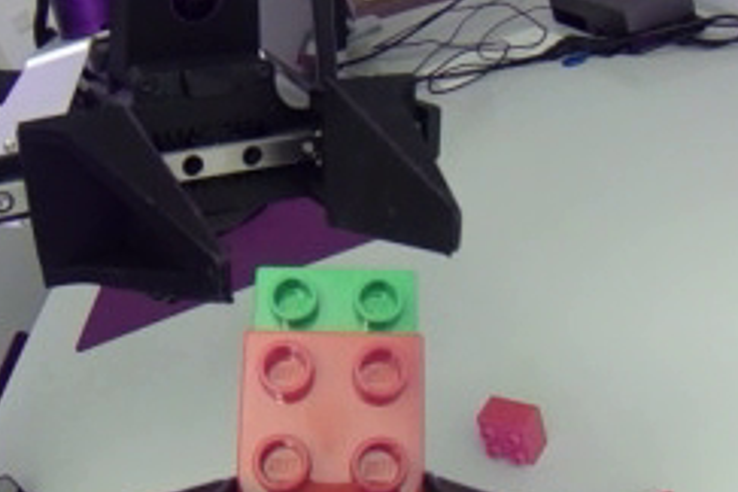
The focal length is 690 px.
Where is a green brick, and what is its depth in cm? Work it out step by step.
Position in the image: (353, 302)
Endpoints: (256, 298), (414, 301)
Apparent span = sqrt((414 - 256)^2 + (301 - 298)^2) = 158 px
Real span: about 3.0 cm
Depth = focal length * real span / apparent span = 690 * 3.0 / 158 = 13.1 cm
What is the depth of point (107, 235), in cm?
18.2
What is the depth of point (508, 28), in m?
1.03
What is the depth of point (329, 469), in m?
0.11
